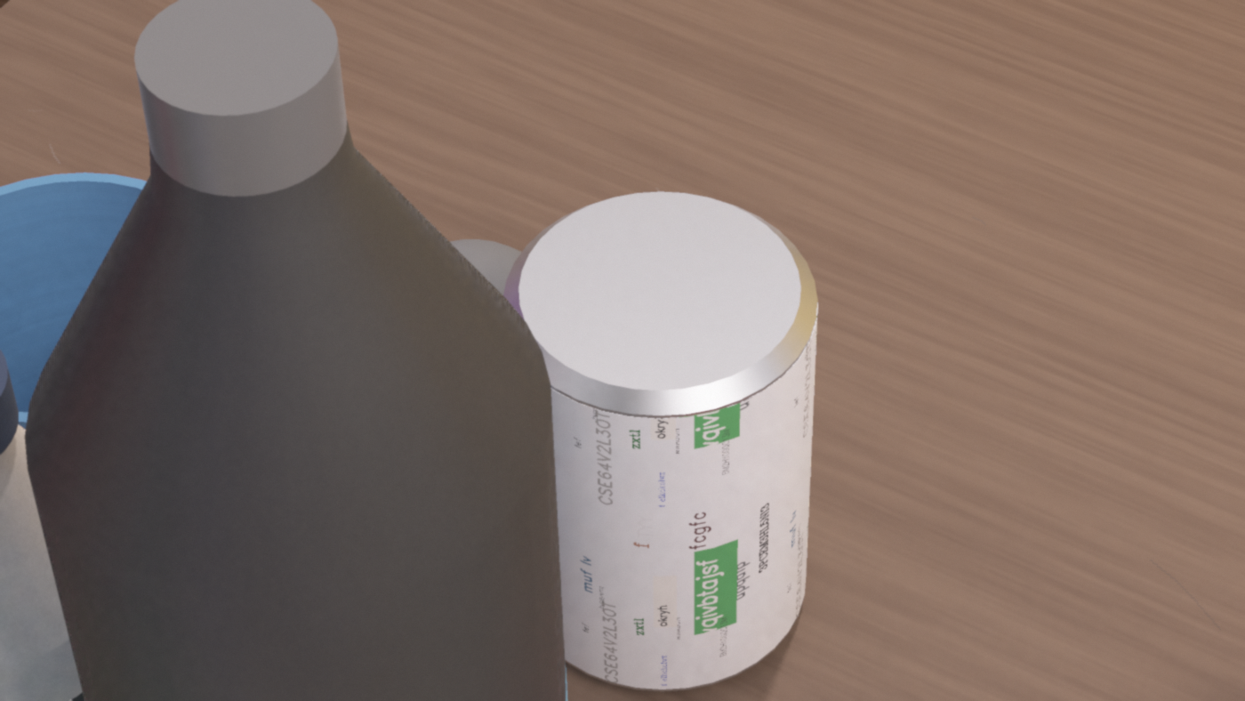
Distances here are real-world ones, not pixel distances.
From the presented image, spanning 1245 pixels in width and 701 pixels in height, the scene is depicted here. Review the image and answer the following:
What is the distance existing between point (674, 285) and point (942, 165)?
0.21 meters

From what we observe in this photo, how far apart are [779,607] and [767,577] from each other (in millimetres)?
17

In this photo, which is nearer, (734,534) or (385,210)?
(385,210)

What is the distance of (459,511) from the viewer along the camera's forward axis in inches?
18.15

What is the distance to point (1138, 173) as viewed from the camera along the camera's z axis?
86.4 centimetres

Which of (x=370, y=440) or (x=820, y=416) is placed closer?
(x=370, y=440)

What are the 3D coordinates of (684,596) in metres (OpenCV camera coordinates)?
(0.015, 0.060, 0.702)

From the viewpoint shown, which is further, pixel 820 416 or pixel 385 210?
pixel 820 416

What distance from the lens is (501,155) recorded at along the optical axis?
0.88 metres

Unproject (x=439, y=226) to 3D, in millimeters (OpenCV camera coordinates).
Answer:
(-54, -37, 854)

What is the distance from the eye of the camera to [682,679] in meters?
0.72

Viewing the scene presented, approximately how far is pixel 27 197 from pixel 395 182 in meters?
0.17

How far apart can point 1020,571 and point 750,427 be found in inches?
4.92

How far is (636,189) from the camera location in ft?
2.83

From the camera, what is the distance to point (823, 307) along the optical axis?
82.7 cm

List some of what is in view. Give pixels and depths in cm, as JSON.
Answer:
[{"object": "can", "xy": [675, 432], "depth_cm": 65.9}]

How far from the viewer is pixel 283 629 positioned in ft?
1.50

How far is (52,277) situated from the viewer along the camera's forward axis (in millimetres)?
742
